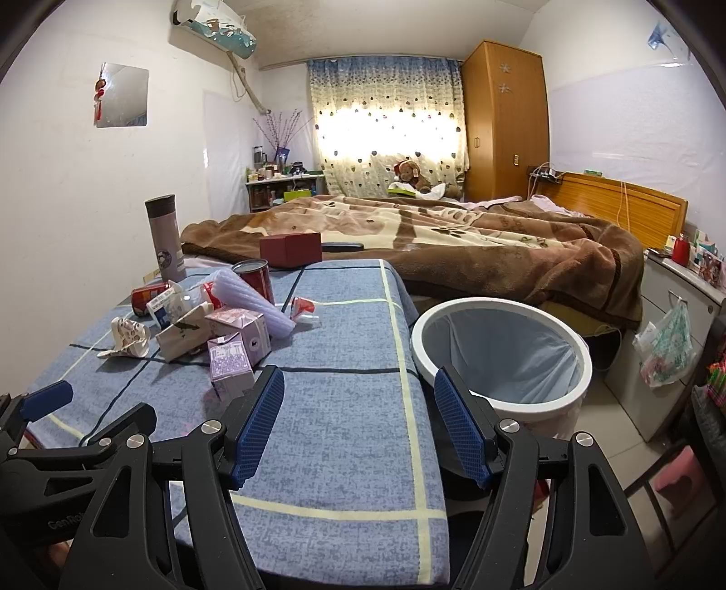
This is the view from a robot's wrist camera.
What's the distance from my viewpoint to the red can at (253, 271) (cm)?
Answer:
33
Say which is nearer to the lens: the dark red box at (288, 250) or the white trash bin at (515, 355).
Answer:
white trash bin
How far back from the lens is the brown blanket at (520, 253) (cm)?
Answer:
74
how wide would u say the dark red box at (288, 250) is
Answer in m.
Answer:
0.07
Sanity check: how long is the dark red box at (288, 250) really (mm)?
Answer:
134
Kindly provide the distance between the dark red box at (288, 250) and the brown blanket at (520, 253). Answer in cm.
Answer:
67
